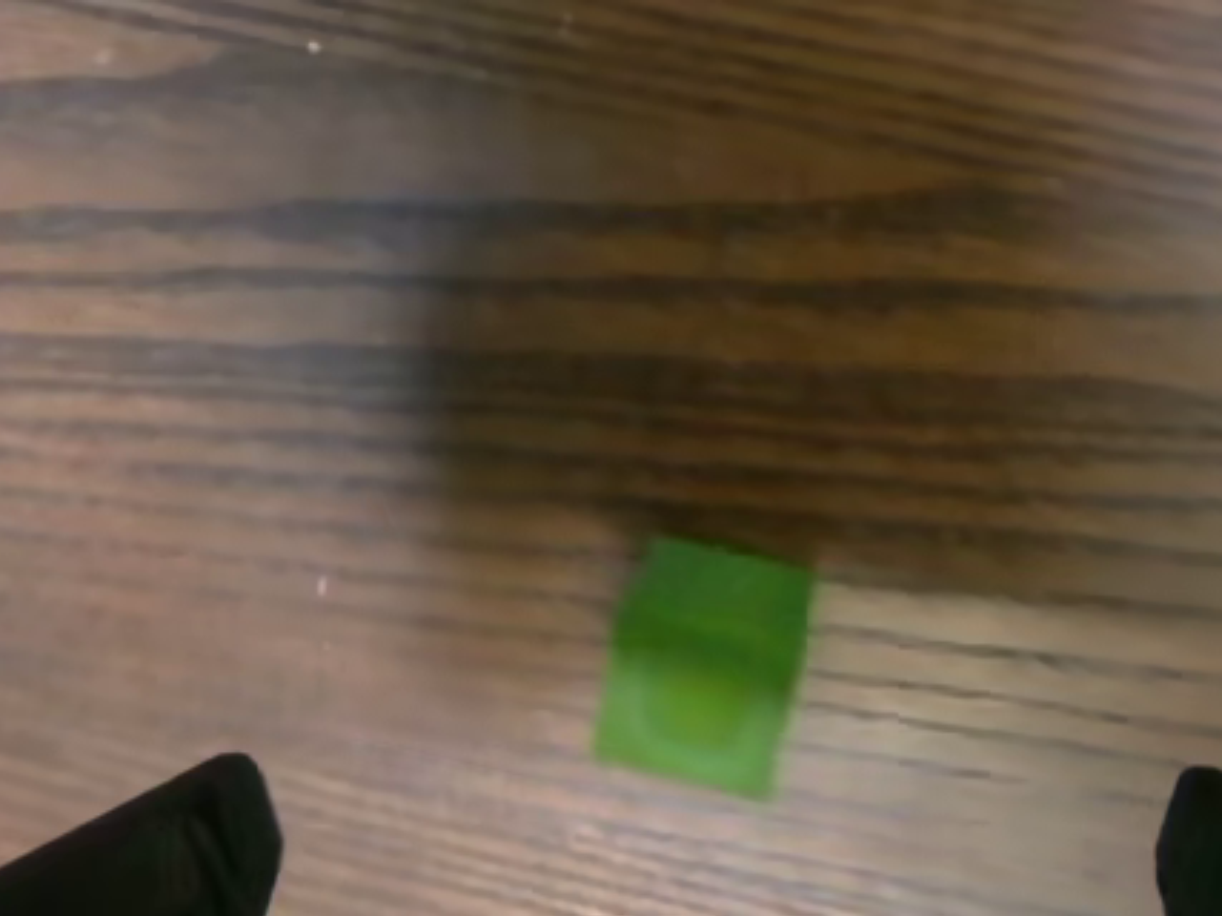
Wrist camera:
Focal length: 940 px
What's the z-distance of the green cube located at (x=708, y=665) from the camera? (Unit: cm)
12.3 cm
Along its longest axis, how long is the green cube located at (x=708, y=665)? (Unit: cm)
3.5 cm
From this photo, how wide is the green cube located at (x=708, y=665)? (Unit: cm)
2.5 cm
